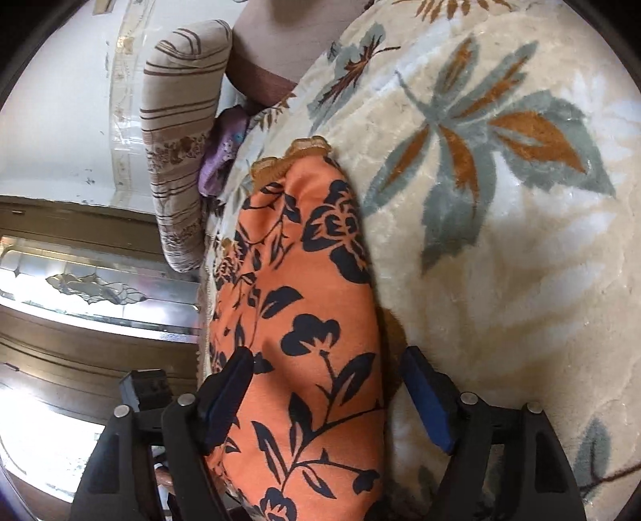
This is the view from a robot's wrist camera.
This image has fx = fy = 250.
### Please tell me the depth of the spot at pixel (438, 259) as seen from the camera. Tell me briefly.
Roughly 0.111 m.

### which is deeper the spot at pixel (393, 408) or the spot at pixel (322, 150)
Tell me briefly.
The spot at pixel (322, 150) is the farther one.

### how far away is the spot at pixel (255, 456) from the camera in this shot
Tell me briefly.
Approximately 0.125 m.

